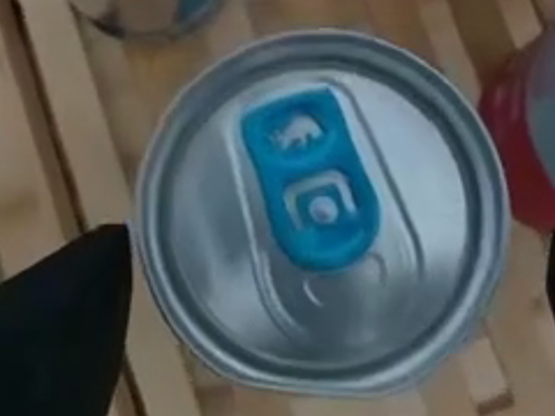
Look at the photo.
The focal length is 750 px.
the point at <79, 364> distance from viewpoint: 8.6 centimeters.
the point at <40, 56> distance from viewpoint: 24.3 centimeters.
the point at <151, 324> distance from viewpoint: 23.8 centimeters.
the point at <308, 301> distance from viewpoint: 9.6 centimeters.
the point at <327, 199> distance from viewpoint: 9.5 centimeters.
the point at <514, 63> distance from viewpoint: 21.1 centimeters.
